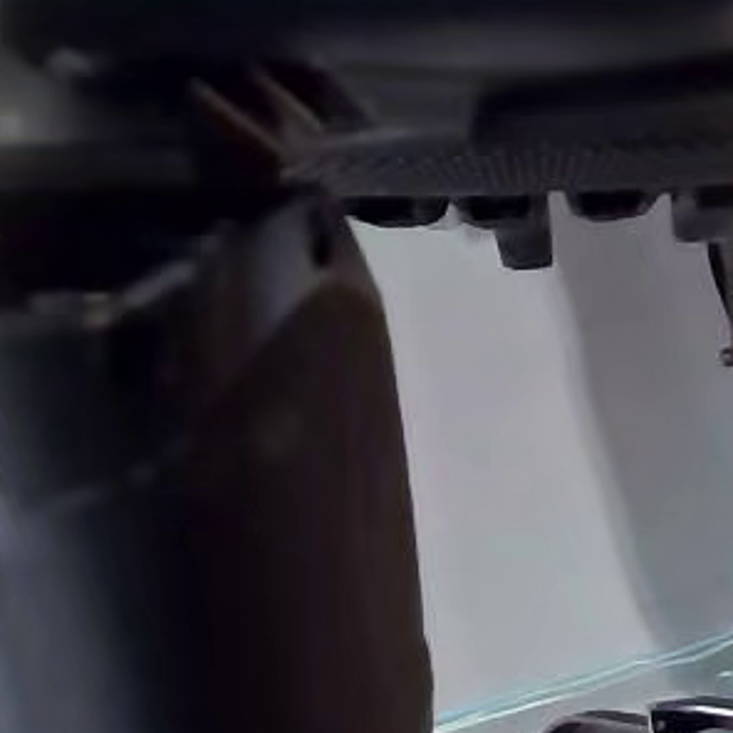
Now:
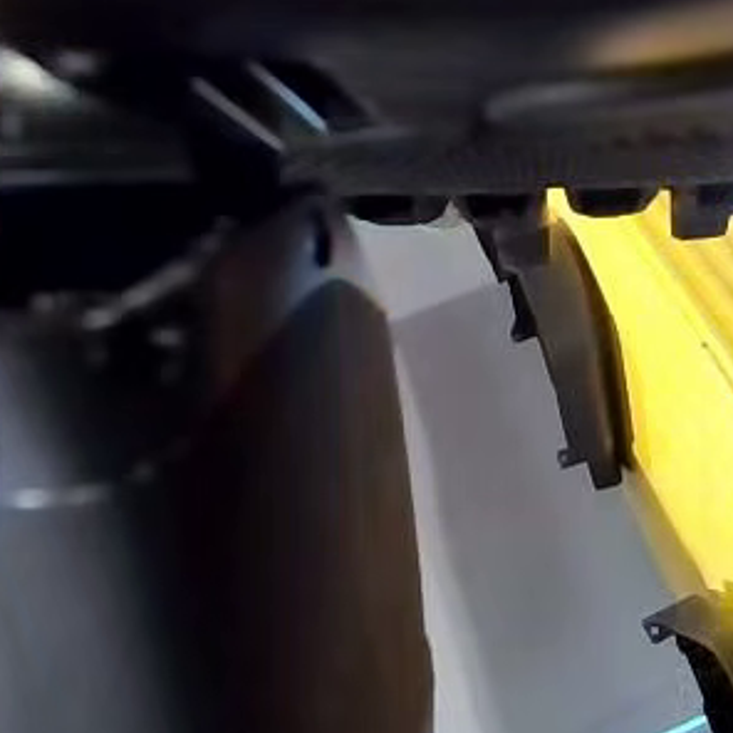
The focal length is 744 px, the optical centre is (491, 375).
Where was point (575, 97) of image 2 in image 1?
on the gripper
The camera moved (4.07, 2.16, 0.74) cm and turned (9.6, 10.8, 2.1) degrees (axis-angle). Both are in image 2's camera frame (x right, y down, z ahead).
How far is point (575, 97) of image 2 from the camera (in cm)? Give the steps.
Match in image 1: it moves with the camera, so can't triangulate
Depth ≈ 5.7 cm
